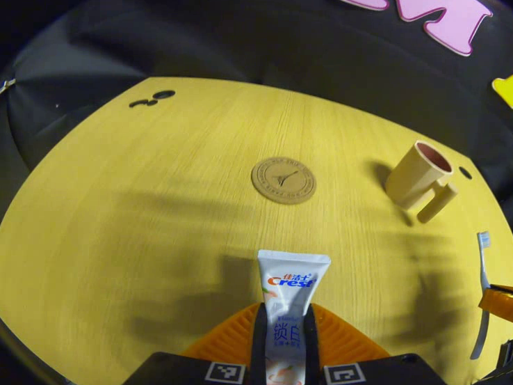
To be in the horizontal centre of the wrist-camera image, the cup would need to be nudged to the left.
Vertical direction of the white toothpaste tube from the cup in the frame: down
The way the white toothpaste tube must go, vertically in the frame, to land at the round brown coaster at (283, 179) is up.
